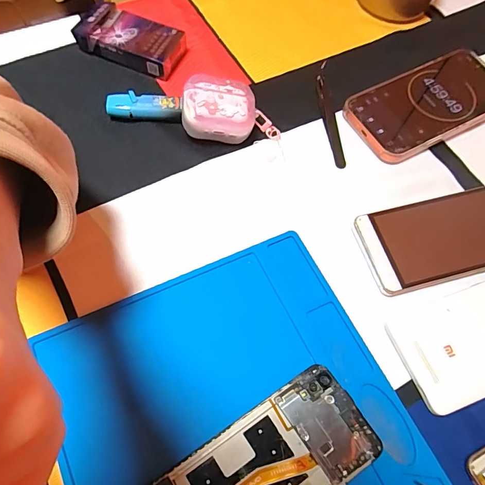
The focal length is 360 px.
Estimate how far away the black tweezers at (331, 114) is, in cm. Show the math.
Edges: (320, 65), (338, 169)
Physical size parallel to the image plane ≈ 10.2 cm
Apparent size = √((338 − 320)² + (169 − 65)²) = 106 px
Distance = focal length × physical size ÷ apparent size = 360 × 10.2 ÷ 106 = 34.6 cm
